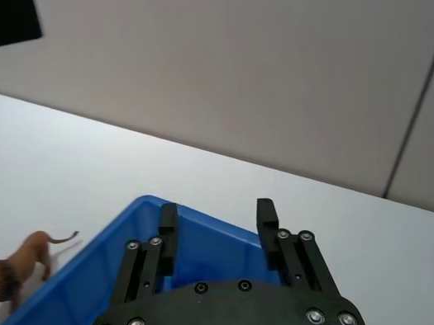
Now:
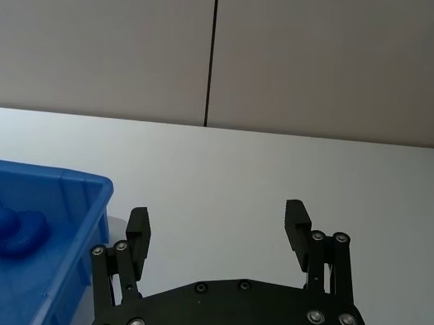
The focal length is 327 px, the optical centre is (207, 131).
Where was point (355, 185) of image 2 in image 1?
out of view
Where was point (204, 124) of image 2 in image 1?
[384, 194]
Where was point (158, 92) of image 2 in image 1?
[335, 152]
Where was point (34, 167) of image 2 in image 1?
[222, 223]
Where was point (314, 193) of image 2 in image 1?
out of view
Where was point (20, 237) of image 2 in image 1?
hidden
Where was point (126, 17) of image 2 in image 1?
[319, 72]
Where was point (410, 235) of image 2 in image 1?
out of view
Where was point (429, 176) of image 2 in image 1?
out of view
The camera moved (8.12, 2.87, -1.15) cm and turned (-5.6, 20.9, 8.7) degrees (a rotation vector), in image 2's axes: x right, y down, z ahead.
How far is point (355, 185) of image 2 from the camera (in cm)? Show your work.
Same point in image 1: out of view, so can't triangulate
Depth ≈ 43.7 cm
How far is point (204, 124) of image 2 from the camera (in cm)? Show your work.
Same point in image 1: (384, 194)
Lens distortion: small
With the camera's turn undone = (384, 194) rotated by (5.6, -20.9, -8.7) degrees = (254, 140)
Shift in x = 254 - 204 = 50 px
Pixels from centre = 254 - 207 = 47 px
Depth = (focal length * move right - pixels from centre * move ahead) / shift = (327 * 8.12 - 47 * (-1.15)) / 50 = (2655.24 - (-54.05)) / 50 = 2709.29 / 50 = 54.2 cm
